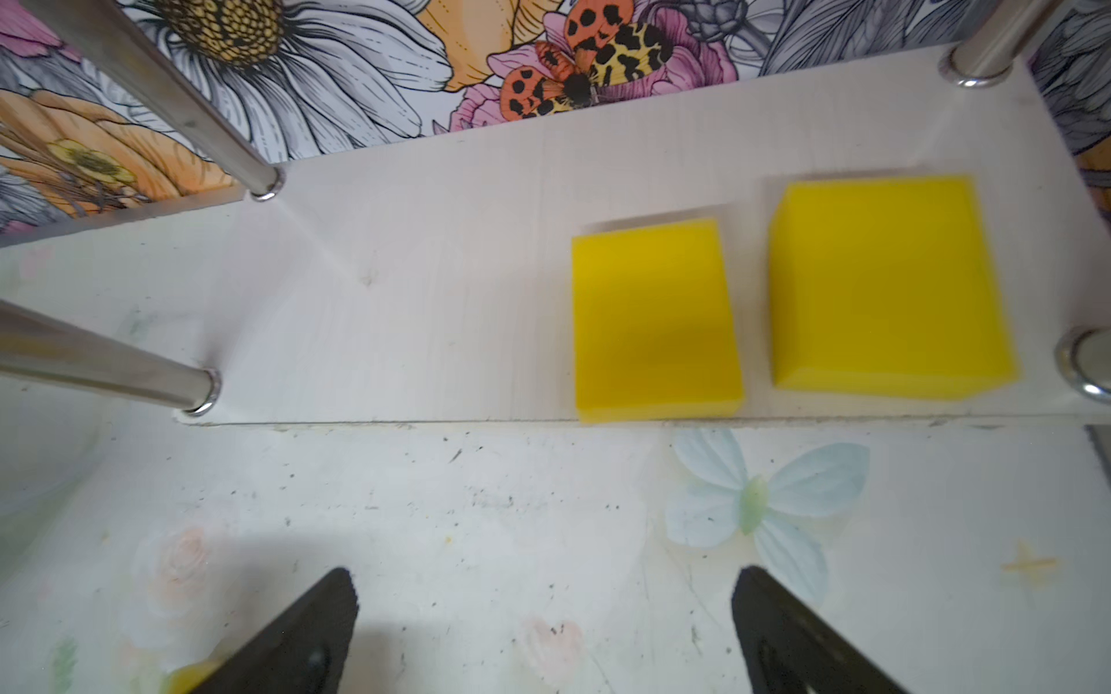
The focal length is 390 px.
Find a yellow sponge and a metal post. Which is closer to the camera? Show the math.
Yellow sponge: at (889, 321), depth ≈ 15.7 cm
Metal post: at (94, 25), depth ≈ 20.2 cm
Comparison: 15.7 < 20.2
Answer: yellow sponge
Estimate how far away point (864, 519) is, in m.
0.216
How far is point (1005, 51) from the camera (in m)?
0.197
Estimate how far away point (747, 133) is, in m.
0.233
